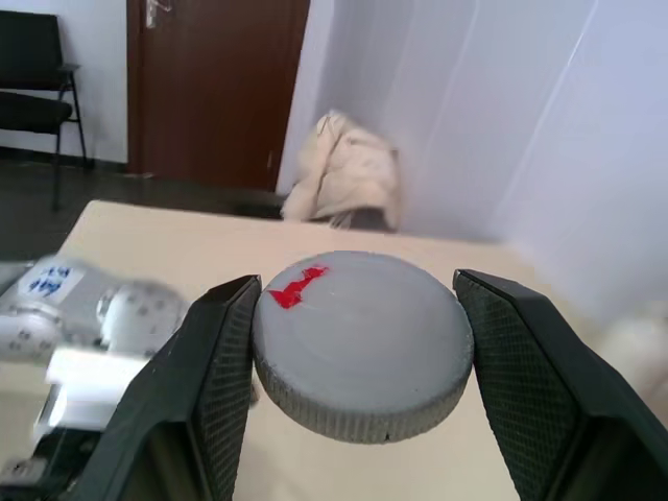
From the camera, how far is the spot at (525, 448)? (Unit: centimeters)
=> approx. 6.9 centimeters
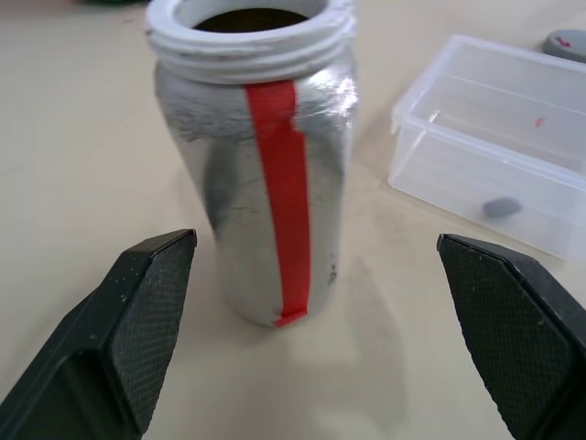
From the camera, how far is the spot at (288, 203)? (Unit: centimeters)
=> approx. 9.3 centimeters
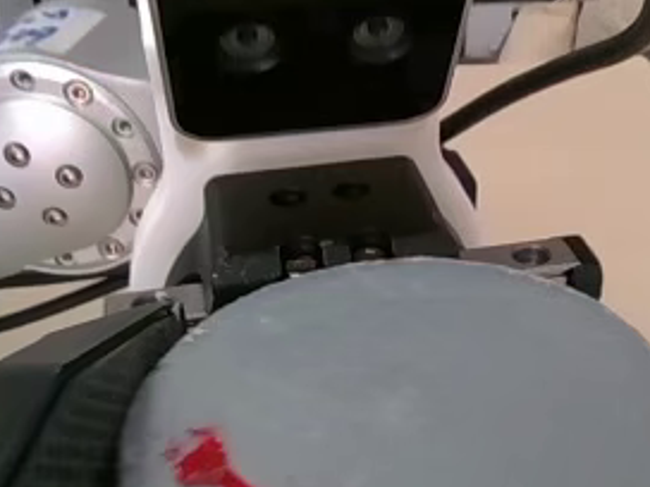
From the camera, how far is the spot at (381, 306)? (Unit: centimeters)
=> approx. 8.9 centimeters
